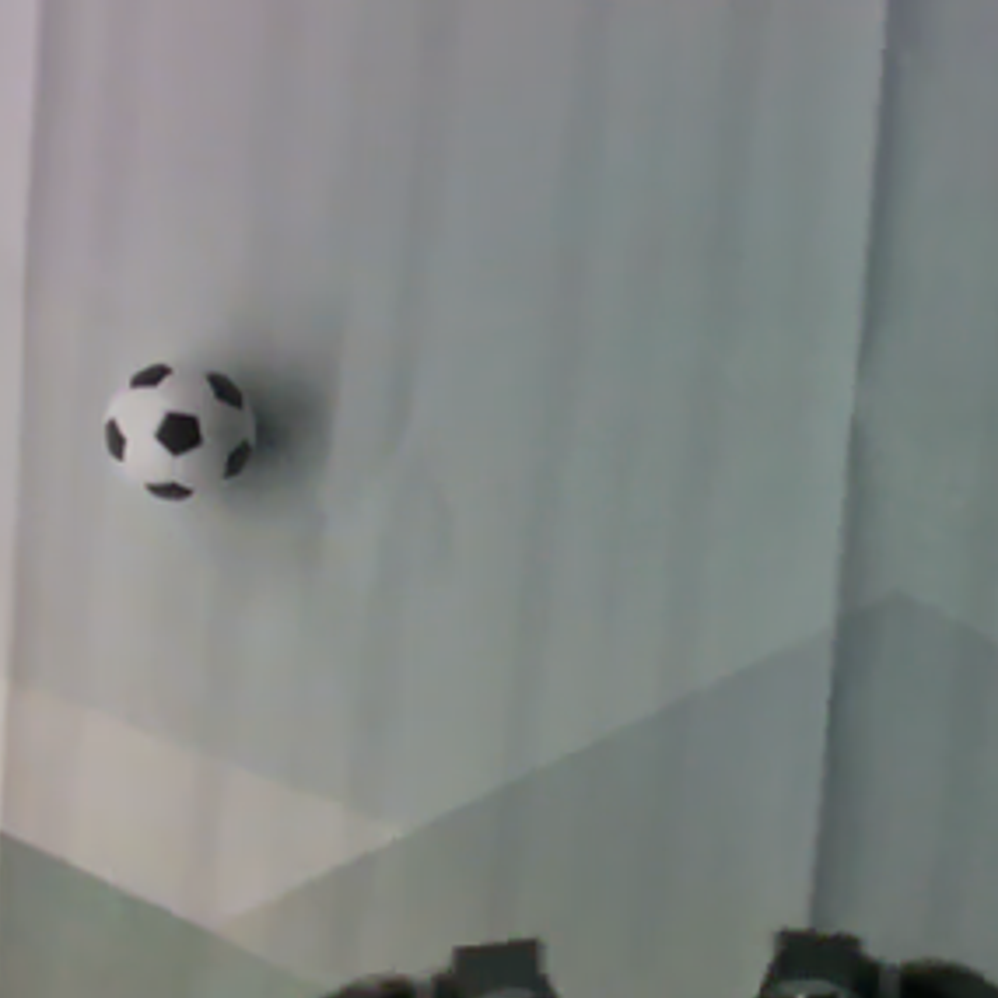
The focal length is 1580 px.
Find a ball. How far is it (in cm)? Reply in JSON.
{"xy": [180, 418], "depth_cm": 38.2}
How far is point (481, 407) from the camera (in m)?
0.420
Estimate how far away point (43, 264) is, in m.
0.412
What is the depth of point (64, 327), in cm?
41.3
